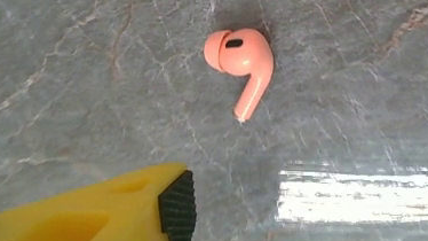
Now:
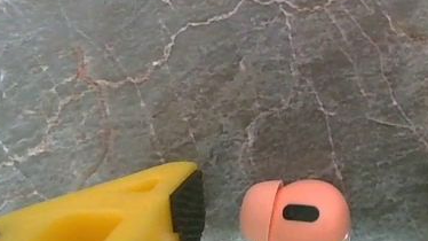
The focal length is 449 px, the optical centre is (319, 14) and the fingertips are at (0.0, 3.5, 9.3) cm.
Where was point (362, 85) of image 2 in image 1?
out of view
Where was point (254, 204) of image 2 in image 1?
[210, 43]
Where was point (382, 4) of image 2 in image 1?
out of view
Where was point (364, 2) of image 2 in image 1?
out of view
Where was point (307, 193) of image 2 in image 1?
[241, 34]
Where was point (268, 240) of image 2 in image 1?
[218, 61]
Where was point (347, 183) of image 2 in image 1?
[272, 33]
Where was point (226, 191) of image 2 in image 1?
[200, 40]
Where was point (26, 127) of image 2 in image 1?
[83, 4]
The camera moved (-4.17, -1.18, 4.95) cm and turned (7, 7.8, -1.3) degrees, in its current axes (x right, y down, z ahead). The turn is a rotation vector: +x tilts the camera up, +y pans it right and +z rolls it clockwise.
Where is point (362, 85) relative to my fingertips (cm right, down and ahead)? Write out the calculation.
Same point in image 1: out of view, so can't triangulate
Depth ≈ 9.2 cm
Right of the camera = (x − centre x) × depth ÷ focal length = (362 − 319) × 9.2 ÷ 449 = 0.9 cm
Down from the camera = (y − centre y) × depth ÷ focal length = (85 − 14) × 9.2 ÷ 449 = 1.5 cm
Offset = (right, down, depth) − fingertips = (0.9, 1.5, 9.2) − (0.0, 3.5, 9.3) = (0.9, -2.0, -0.1) cm
Would the fingertips close on that exact spot? no
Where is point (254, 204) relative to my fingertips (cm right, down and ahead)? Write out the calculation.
Same point in image 1: (210, 43)
Lens distortion: small
With the camera's turn undone = (210, 43) rotated by (-7, -7.8, 1.3) degrees = (139, 98)
Parallax in x = 139 − 254 = -115 px
Pixels from centre = 139 − 319 = -180 px
Depth = (focal length × move right − pixels from centre × move ahead) ÷ parallax = (449 × (-4.17) − (-180) × 4.95) ÷ (-115) = (-1872.33 − (-891)) ÷ (-115) = -981.33 ÷ (-115) = 8.5 cm
Right of the camera = (x − centre x) × depth ÷ focal length = (254 − 319) × 8.5 ÷ 449 = -1.2 cm
Down from the camera = (y − centre y) × depth ÷ focal length = (204 − 14) × 8.5 ÷ 449 = 3.6 cm
Offset = (right, down, depth) − fingertips = (-1.2, 3.6, 8.5) − (0.0, 3.5, 9.3) = (-1.2, 0.1, -0.8) cm
Would the fingertips close on that exact spot? yes
